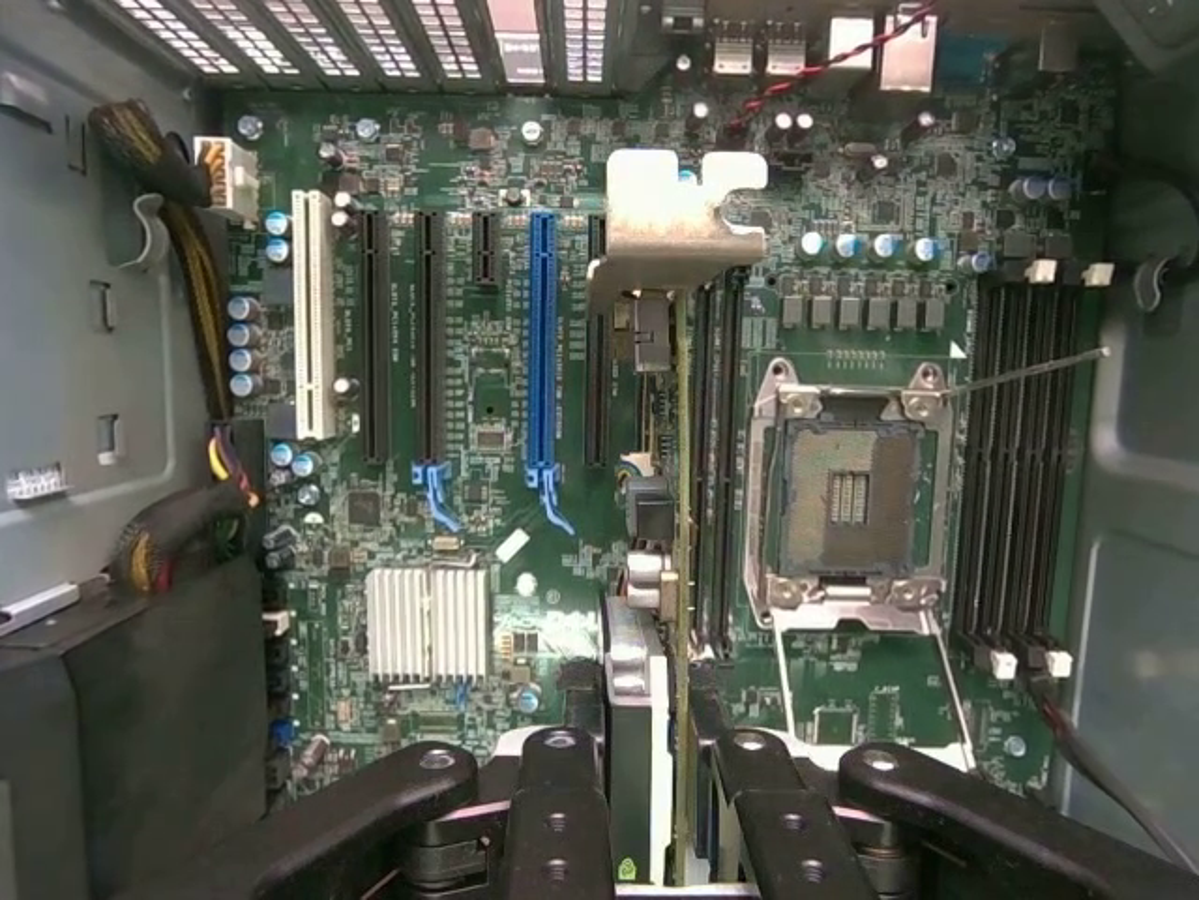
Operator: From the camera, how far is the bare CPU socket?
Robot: approx. 11.0 inches
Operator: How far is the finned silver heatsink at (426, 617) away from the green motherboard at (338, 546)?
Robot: approx. 1.7 inches
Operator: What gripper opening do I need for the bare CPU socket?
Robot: approx. 3.0 inches
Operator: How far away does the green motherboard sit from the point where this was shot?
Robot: approx. 11.0 inches
